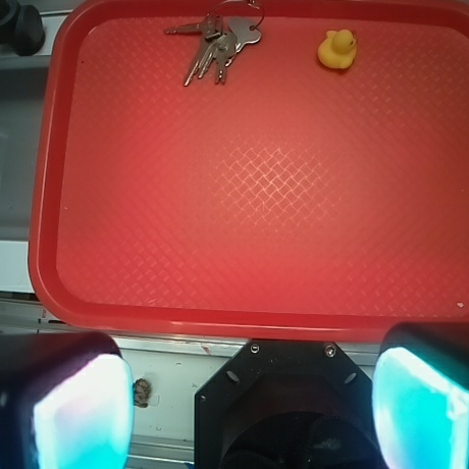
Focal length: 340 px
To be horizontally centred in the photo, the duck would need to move left.
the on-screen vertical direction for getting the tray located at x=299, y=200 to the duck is up
